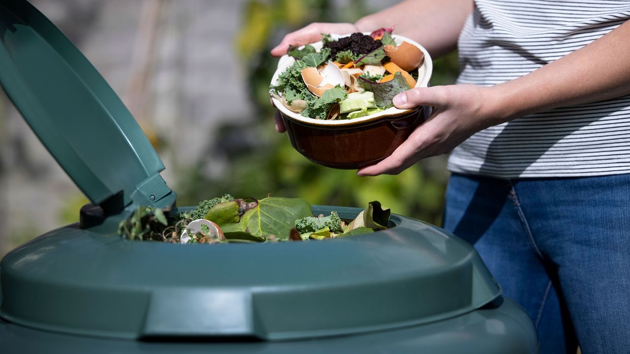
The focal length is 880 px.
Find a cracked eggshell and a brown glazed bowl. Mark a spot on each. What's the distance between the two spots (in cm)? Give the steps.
Cracked eggshell: pixel (197, 228), depth ≈ 106.0 cm
Brown glazed bowl: pixel (353, 132), depth ≈ 110.1 cm
Gap in the image plane ≈ 22.4 cm
Depth gap = 110.1 - 106.0 = 4.1 cm
Straight-line distance = sqrt(gap in the image plane^2 + depth gap^2) = sqrt(22.4^2 + 4.1^2) = 22.8 cm
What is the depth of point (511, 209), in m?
1.27
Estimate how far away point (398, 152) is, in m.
1.12
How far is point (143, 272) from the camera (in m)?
0.88
